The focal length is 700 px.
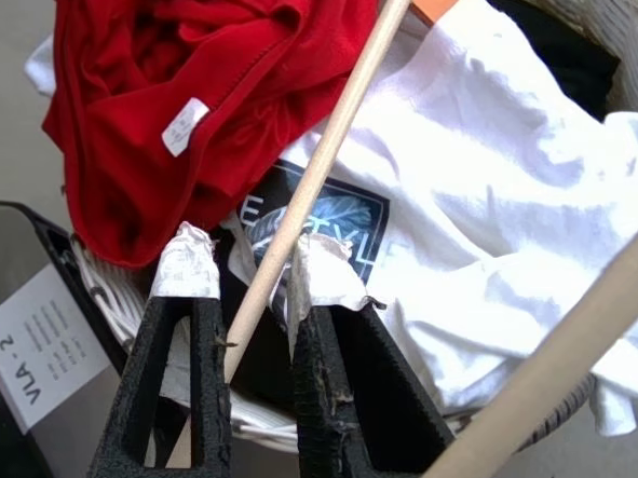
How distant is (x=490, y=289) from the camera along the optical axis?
357 millimetres

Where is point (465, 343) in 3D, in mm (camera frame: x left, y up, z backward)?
(-67, -50, -346)

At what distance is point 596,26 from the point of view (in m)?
0.434

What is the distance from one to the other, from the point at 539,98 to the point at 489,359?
0.135 meters

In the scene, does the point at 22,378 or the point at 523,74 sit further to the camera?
the point at 22,378

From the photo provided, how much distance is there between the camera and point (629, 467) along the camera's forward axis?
2.142 feet

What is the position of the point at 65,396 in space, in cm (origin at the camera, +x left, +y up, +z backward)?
(19.2, -12.0, -50.6)

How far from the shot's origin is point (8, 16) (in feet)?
3.022

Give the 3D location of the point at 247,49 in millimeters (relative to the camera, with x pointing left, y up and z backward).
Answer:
(38, 97, -365)

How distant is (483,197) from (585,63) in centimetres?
13.3

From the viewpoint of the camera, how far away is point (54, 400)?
20.00 inches

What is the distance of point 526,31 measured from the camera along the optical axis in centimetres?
45.5

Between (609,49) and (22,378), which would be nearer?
(609,49)

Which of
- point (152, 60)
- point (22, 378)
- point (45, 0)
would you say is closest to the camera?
point (152, 60)

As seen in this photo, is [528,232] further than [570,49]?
No

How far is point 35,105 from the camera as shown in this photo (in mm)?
883

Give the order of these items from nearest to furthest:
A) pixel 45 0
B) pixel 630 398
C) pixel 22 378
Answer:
1. pixel 630 398
2. pixel 22 378
3. pixel 45 0

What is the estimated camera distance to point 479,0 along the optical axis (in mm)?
412

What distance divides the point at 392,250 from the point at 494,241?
0.053 m

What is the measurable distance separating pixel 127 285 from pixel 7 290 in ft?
0.529

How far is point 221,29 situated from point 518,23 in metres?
0.191

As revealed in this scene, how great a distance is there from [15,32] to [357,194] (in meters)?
0.717

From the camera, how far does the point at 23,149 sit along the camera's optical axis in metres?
0.872
